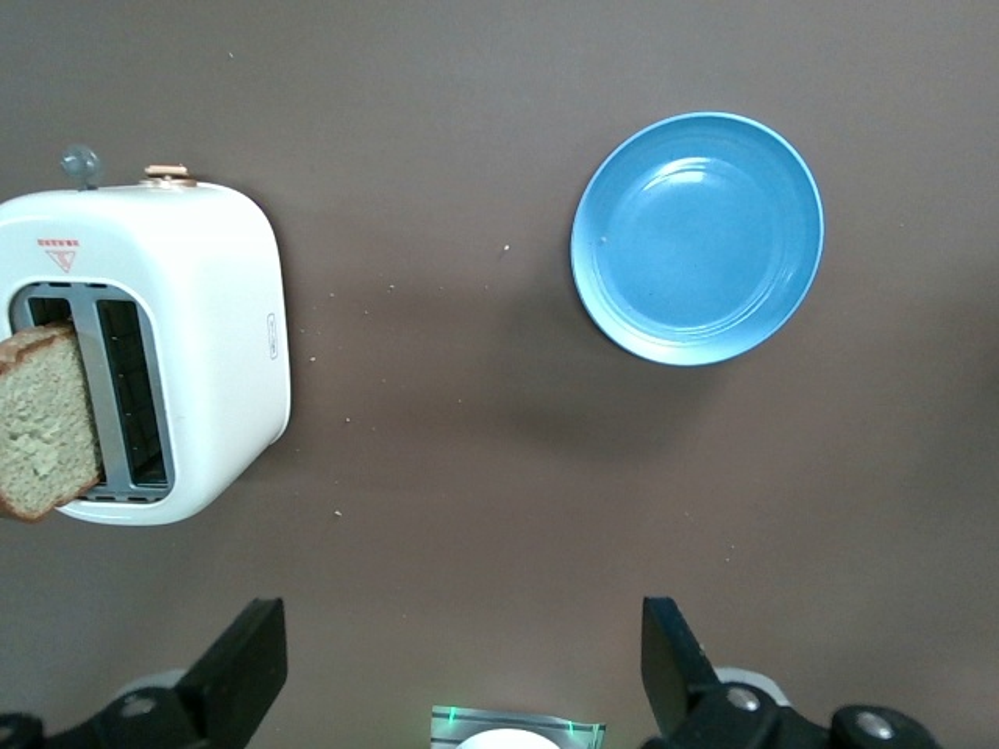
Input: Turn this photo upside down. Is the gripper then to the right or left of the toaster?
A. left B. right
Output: A
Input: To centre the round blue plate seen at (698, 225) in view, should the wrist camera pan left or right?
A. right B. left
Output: A
